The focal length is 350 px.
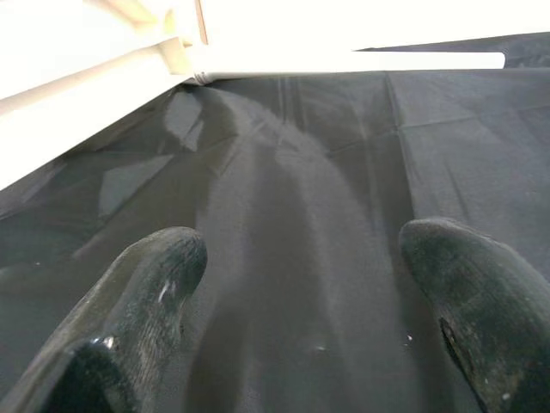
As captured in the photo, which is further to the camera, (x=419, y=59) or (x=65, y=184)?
(x=419, y=59)

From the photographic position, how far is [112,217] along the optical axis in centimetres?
21.4

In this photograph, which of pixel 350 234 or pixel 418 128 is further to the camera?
pixel 418 128

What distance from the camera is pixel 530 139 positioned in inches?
8.06

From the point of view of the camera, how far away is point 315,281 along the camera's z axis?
14.8cm

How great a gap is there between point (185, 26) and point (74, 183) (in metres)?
0.282

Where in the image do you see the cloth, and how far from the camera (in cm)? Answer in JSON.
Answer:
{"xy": [300, 172], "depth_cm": 22.0}

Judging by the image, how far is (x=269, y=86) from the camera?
15.62 inches

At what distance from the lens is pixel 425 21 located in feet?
1.535

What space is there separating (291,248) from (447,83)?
0.752 feet

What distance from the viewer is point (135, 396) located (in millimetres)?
62

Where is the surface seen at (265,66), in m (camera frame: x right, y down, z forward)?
(-0.010, -0.172, 0.446)

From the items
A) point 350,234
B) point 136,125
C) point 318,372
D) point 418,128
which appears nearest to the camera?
point 318,372

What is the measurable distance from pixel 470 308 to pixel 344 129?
0.205 metres

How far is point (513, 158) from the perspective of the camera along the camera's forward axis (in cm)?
19.2

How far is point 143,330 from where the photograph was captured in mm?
66

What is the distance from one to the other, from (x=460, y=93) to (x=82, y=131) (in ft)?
0.998

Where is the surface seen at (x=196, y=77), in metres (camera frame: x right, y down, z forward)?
(-0.104, -0.166, 0.466)
